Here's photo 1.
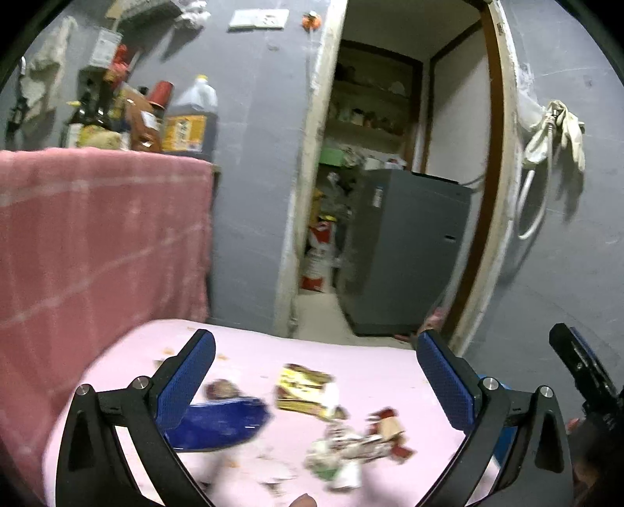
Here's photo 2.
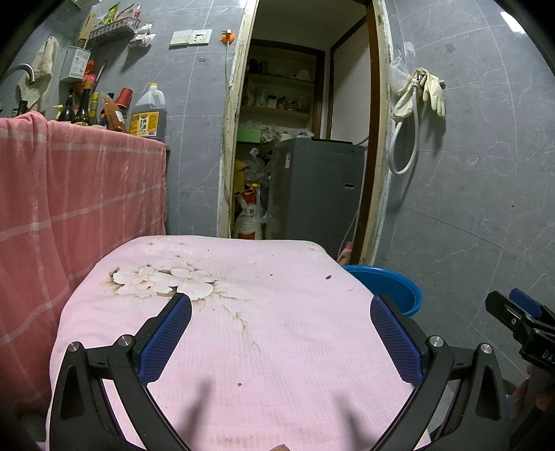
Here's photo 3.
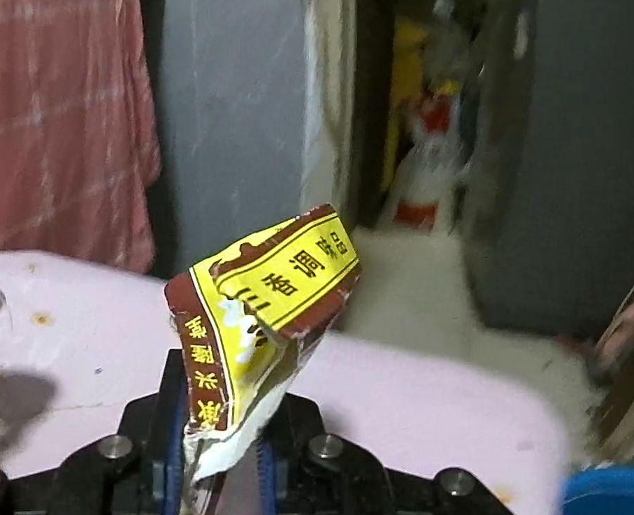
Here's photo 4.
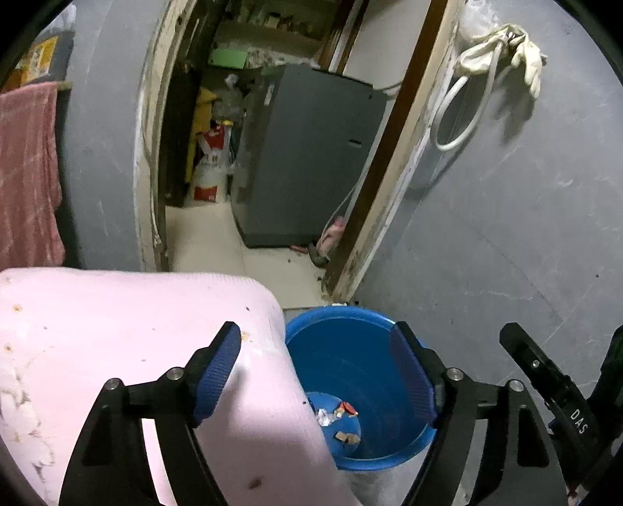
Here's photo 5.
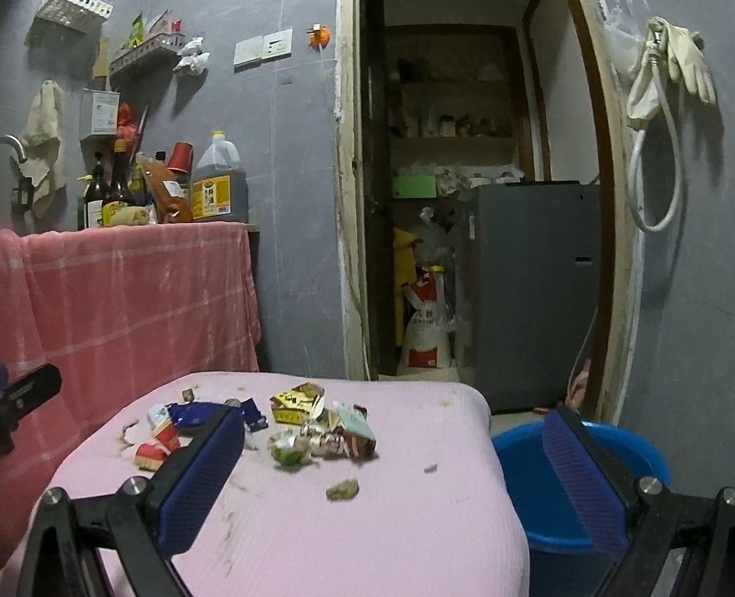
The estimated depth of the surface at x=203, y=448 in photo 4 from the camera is 110 mm.
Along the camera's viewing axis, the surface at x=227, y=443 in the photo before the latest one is 119 mm out.
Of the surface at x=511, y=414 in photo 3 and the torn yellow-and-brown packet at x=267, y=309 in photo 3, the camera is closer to the torn yellow-and-brown packet at x=267, y=309 in photo 3.
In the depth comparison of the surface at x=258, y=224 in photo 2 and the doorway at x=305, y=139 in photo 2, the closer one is the doorway at x=305, y=139 in photo 2.
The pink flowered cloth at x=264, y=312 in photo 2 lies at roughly 234 mm from the camera.
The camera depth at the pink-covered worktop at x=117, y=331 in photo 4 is 154 mm.
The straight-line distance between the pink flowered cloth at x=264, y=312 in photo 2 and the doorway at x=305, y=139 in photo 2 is 1120 mm.
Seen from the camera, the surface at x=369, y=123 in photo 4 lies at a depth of 926 mm.
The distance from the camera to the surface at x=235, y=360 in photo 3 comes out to 86 mm.
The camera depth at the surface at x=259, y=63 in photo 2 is 1672 mm.
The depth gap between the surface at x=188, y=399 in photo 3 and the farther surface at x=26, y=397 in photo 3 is 84 mm.
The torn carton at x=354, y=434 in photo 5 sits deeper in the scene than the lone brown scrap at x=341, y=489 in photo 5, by 42 mm.
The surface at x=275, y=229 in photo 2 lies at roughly 1527 mm from the camera.
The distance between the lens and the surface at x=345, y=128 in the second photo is 1546 mm.
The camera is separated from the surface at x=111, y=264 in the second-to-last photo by 518 mm.
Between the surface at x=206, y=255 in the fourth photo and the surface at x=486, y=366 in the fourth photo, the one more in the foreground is the surface at x=486, y=366 in the fourth photo.
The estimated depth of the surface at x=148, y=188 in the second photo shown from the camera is 531 mm.
